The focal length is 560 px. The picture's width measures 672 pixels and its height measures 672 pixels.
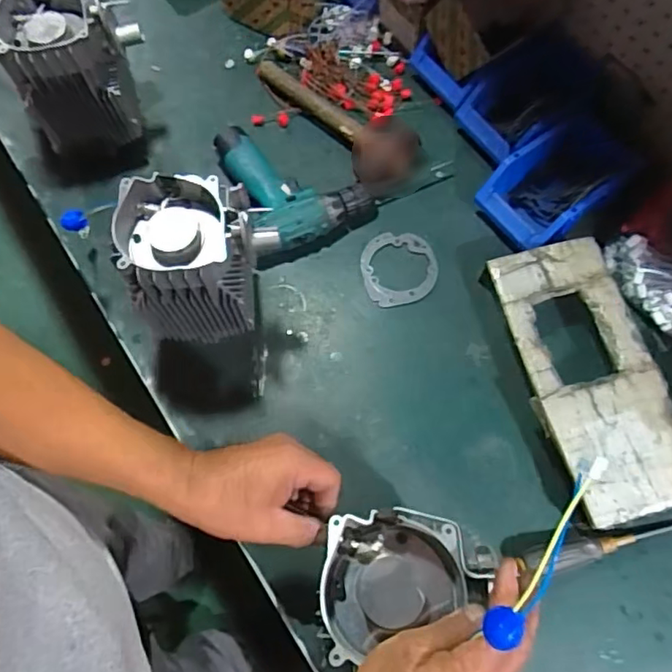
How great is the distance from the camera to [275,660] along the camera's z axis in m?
1.225

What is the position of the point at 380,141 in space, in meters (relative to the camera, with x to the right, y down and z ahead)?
(0.064, -0.282, 0.812)

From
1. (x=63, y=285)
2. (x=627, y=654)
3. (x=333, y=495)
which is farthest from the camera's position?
(x=63, y=285)

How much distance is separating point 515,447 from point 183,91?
2.380ft

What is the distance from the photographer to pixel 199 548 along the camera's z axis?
1.275 meters

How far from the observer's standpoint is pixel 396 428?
676 millimetres

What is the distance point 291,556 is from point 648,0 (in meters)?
0.792

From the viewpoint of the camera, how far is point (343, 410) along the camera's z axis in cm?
68.6

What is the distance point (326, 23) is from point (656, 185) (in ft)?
1.802

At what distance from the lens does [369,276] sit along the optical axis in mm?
748

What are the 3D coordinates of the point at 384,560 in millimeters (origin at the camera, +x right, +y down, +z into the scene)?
(39, 180, 449)

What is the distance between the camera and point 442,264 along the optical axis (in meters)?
0.757

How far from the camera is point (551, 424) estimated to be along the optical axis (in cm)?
62.6

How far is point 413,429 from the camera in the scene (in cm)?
67.4

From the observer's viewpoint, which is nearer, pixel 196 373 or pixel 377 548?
pixel 377 548

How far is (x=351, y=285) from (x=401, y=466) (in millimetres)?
244

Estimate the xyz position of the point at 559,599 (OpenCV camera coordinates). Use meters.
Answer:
(0.244, 0.287, 0.611)

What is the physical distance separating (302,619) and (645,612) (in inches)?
14.51

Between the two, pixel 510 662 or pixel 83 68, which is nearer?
pixel 510 662

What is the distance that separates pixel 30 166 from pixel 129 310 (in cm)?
29.2

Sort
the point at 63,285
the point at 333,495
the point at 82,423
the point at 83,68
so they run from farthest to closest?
the point at 63,285 > the point at 83,68 > the point at 333,495 > the point at 82,423

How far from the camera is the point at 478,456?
65.6 cm

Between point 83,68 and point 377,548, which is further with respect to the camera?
point 83,68
